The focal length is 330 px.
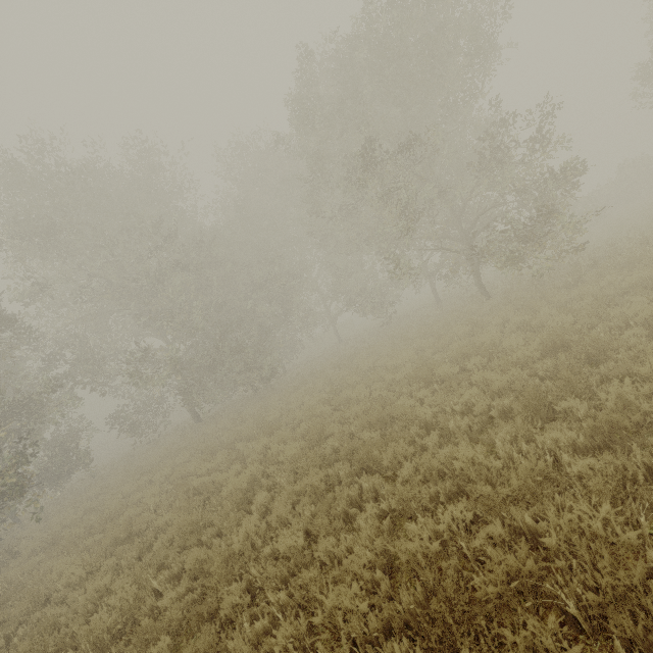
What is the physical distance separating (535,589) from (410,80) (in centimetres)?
1620

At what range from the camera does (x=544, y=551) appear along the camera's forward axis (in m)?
3.37

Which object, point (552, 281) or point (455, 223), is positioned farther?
point (455, 223)

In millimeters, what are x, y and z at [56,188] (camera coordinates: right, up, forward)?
(-13470, 6901, 16297)

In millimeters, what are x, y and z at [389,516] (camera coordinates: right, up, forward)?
(879, -2666, 4574)

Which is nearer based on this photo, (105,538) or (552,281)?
(105,538)

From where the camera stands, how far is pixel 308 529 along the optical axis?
5.31 metres

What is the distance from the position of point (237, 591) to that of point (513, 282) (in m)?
16.3

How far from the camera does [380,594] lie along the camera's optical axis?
349 centimetres

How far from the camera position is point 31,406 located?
51.2ft

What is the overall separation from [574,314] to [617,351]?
250cm

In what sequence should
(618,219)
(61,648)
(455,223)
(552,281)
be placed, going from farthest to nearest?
(618,219) → (455,223) → (552,281) → (61,648)

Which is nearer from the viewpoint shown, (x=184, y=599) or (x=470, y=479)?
(x=470, y=479)

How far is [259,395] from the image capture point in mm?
21562

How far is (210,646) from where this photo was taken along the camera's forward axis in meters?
3.90

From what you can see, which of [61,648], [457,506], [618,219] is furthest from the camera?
[618,219]

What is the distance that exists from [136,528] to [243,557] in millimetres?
5488

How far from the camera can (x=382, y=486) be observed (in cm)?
548

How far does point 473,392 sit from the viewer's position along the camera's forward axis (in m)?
6.73

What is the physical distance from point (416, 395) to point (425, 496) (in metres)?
3.92

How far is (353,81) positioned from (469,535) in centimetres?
1669

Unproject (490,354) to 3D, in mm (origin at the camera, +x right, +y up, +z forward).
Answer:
(4259, -730, 8492)

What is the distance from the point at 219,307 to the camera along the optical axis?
797 inches
